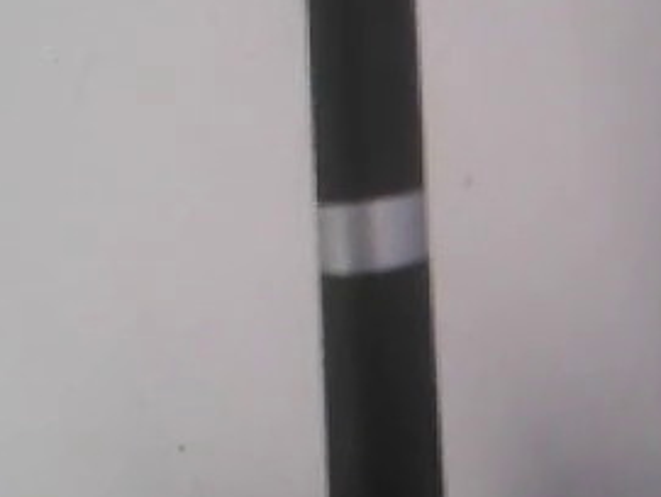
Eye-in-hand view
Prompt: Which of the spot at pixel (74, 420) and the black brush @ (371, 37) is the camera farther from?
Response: the spot at pixel (74, 420)

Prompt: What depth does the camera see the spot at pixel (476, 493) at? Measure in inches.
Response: 5.3 inches

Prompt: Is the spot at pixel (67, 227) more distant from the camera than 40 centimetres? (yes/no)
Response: no

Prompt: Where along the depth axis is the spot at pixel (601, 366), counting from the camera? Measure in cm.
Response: 12.2 centimetres

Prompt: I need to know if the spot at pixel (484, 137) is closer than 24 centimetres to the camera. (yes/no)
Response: yes

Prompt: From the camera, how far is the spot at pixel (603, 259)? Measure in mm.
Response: 122 millimetres

